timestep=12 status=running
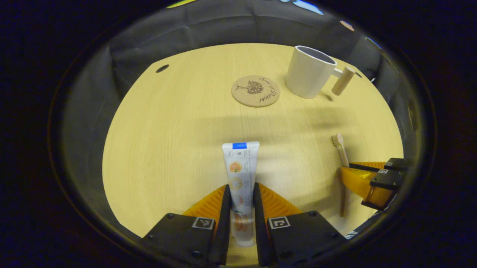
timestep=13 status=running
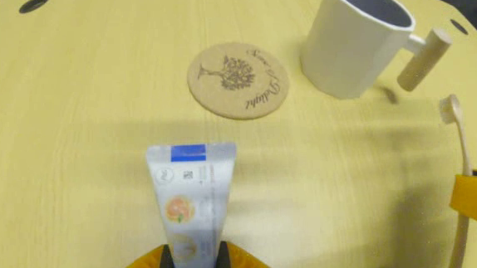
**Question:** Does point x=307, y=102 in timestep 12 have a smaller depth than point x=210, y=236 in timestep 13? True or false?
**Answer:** False

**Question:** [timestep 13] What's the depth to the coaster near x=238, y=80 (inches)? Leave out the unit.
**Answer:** 9.6

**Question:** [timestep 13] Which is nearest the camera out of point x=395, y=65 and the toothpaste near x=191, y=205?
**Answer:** toothpaste near x=191, y=205

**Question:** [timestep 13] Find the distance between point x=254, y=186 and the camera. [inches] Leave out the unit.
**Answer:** 7.8

